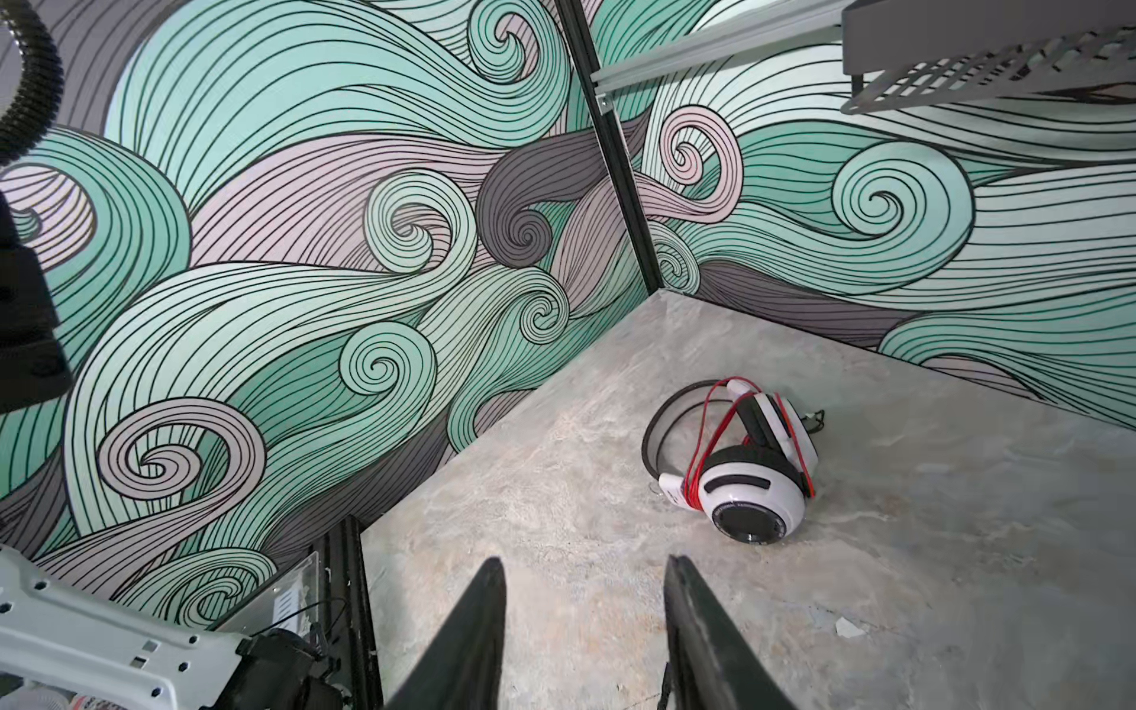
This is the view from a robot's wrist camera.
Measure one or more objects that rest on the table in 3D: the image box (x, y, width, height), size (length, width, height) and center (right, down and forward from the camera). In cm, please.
- white headphones: [642, 377, 182, 167], [24.8, 16.2, 9.9], [16.9, 9.5, 46.9] cm

